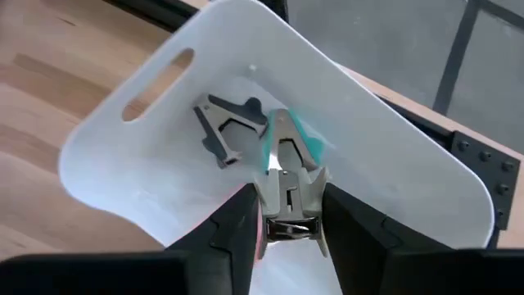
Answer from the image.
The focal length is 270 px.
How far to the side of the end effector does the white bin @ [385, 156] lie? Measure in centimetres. For the white bin @ [385, 156]: 7.0 cm right.
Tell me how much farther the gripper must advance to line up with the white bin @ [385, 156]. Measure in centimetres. The white bin @ [385, 156] is 7.1 cm ahead.
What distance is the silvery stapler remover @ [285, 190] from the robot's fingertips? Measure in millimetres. Roughly 6 mm.
